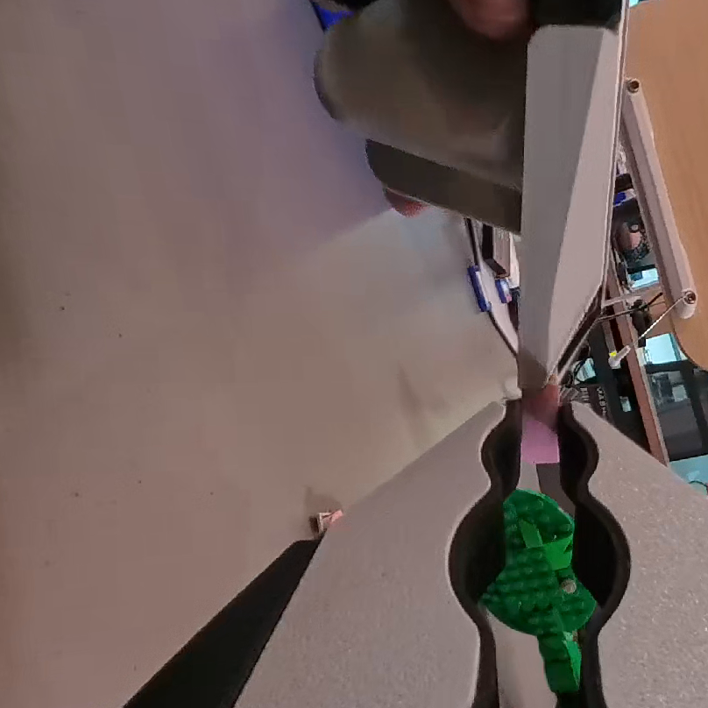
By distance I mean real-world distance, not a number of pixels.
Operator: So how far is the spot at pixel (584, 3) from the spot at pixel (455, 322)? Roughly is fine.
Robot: 15 in
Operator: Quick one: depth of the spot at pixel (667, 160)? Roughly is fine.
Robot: 25 in
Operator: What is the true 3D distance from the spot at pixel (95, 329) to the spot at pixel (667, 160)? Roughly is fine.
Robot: 23 in
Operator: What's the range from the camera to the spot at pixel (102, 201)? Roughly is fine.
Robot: 8 in
